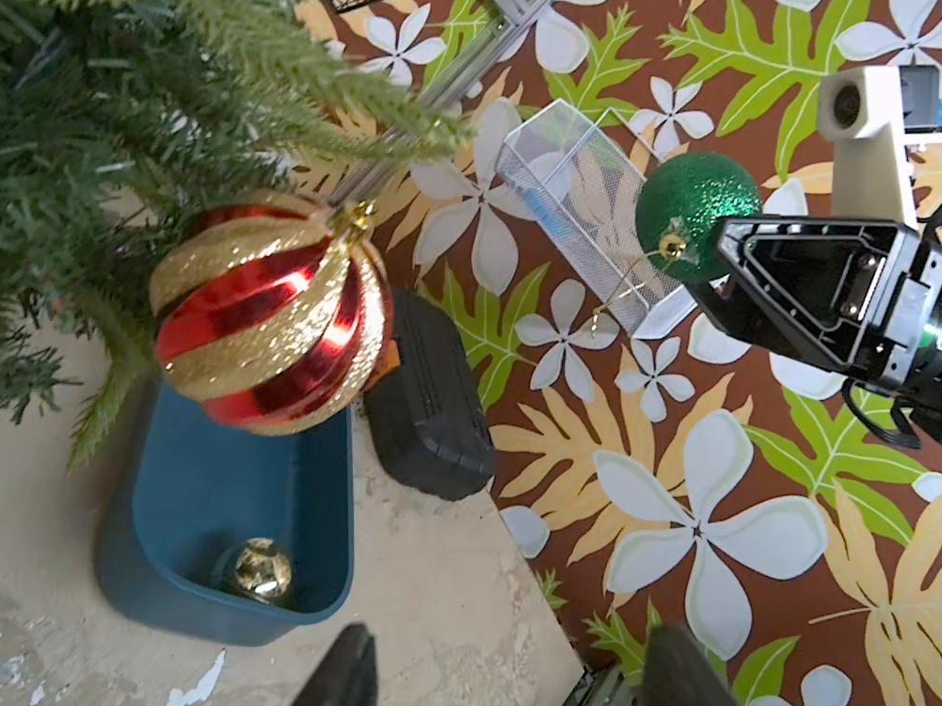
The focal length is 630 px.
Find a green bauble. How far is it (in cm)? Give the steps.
Pixel: (701, 189)
Edge pixels: (660, 269), (726, 156)
Size in pixels = √((726 − 660)² + (269 − 156)²) = 131 px
Actual size ≈ 5.6 cm
Distance from the camera = focal length × actual size / size in pixels = 630 × 5.6 / 131 = 26.9 cm
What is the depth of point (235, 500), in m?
0.50
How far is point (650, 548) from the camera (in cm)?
78.4
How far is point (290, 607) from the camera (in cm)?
45.3
